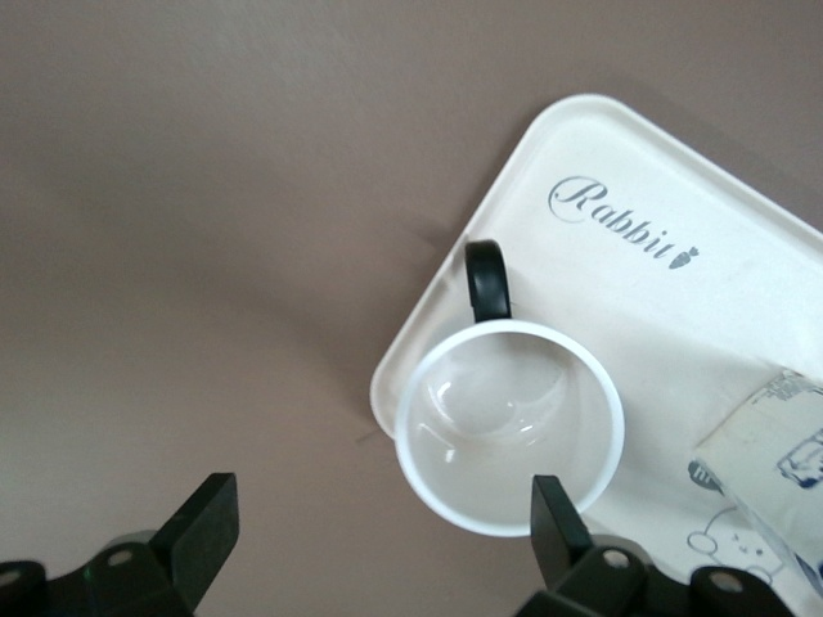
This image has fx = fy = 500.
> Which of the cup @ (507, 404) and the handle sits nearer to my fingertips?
The handle.
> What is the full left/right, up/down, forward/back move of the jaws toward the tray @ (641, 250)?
Right: 0.135 metres, up: 0.088 metres, forward: 0.119 metres.
